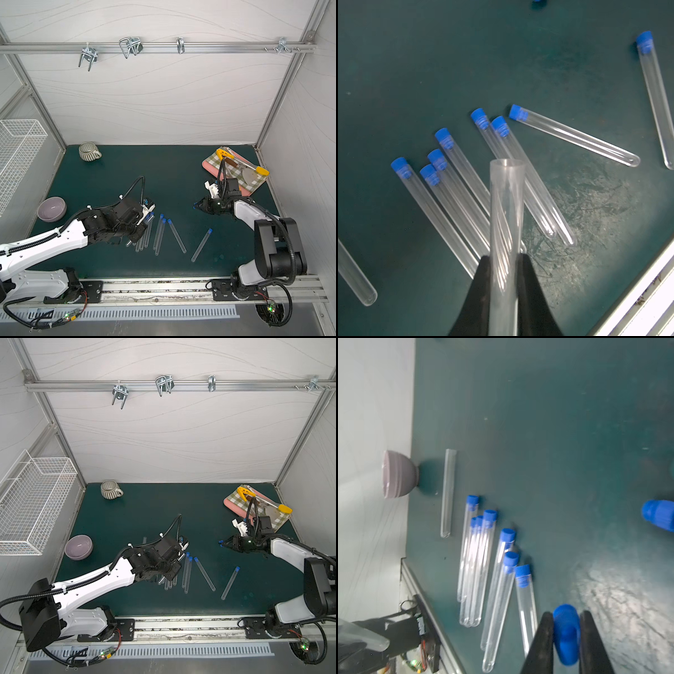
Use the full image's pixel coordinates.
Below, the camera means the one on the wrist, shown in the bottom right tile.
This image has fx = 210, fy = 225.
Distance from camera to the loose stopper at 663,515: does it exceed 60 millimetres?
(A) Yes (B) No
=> A
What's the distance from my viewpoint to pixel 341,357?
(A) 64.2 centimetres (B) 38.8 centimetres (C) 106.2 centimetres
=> A
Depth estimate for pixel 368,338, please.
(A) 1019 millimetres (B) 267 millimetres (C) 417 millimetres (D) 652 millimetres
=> D
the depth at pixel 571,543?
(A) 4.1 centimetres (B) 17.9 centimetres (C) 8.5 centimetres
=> B
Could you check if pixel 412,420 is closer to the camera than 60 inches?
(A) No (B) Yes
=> B
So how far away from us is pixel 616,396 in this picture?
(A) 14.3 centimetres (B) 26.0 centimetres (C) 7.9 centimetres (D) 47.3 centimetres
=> A
